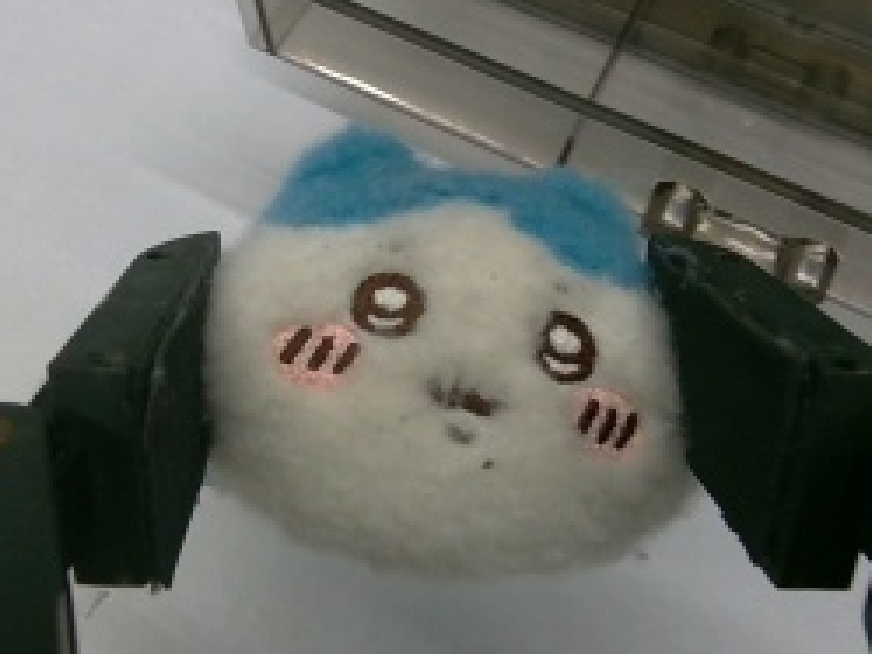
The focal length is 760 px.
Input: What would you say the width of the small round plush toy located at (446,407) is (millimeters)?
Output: Best guess: 53 millimeters.
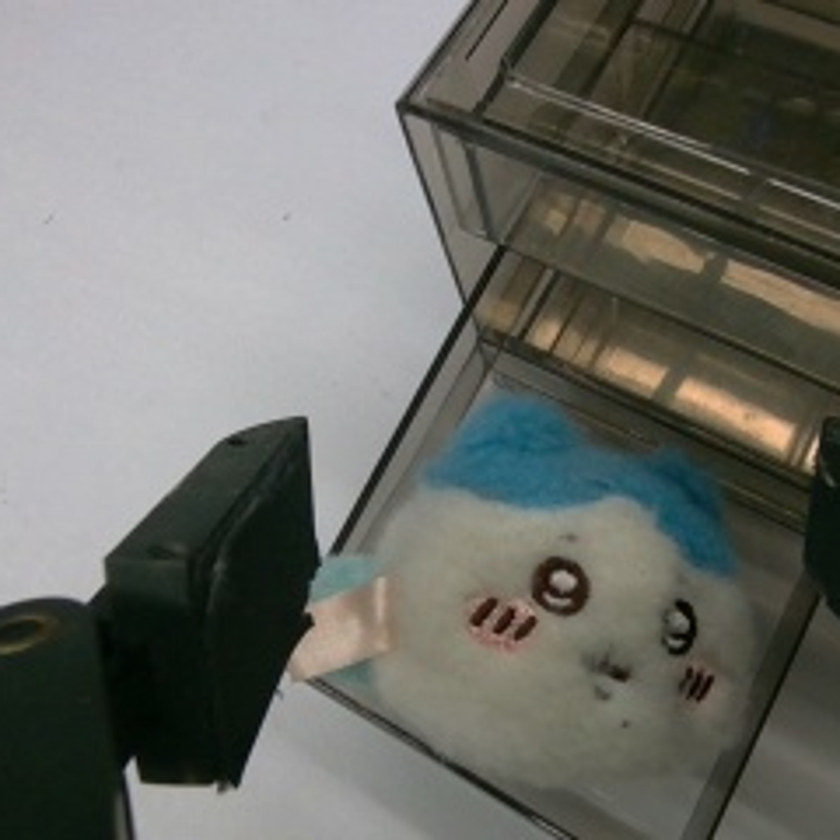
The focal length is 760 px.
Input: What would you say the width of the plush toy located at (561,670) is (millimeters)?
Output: Best guess: 61 millimeters.
